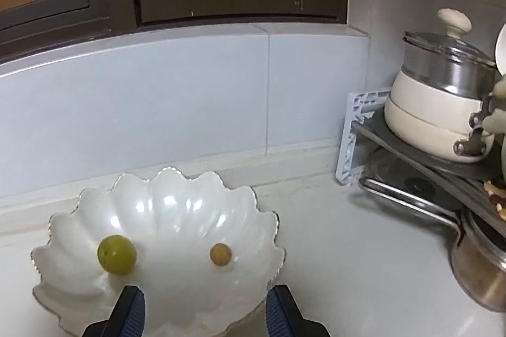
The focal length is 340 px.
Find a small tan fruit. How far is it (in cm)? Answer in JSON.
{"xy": [219, 254], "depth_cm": 39.8}
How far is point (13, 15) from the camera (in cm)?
43.1
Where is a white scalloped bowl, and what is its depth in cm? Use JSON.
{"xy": [255, 232], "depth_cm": 39.7}
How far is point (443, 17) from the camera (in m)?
0.298
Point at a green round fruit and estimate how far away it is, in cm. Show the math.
Position in the image: (117, 255)
Edges: (97, 250), (136, 260)
Span in the image = sqrt((136 - 97)**2 + (260 - 250)**2) = 40 px
True span ~ 4.9 cm
Depth = focal length * true span / span in the image = 340 * 4.9 / 40 = 41.7 cm
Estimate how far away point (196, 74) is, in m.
0.437
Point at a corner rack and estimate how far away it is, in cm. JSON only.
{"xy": [472, 178], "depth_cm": 31.5}
